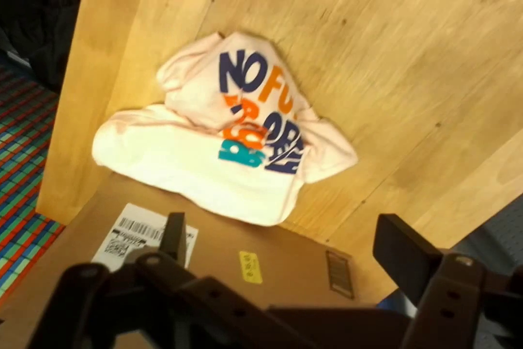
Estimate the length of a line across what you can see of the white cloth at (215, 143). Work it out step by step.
Physical size ~ 26.9 cm
Edge pixels: (158, 72), (279, 222)
Apparent size = sqrt((279 - 158)**2 + (222 - 72)**2) = 193 px
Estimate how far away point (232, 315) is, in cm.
8.4
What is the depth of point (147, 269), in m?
0.110
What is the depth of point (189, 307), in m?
0.088
